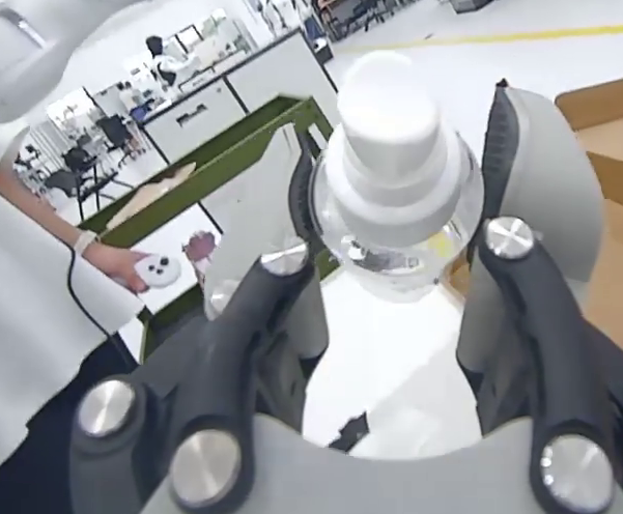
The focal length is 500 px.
| farthest of the spot at pixel (228, 355) and the spot at pixel (254, 13) | The spot at pixel (254, 13) |
| the spot at pixel (187, 164) observed depth | 1407 millimetres |
| the spot at pixel (404, 315) distance from viewpoint | 624 millimetres |
| the spot at pixel (606, 56) camera distance | 2001 millimetres |
| the spot at pixel (113, 2) depth value | 594 millimetres |
| 3D distance between the spot at pixel (228, 355) and the spot at pixel (115, 433) | 16 millimetres |
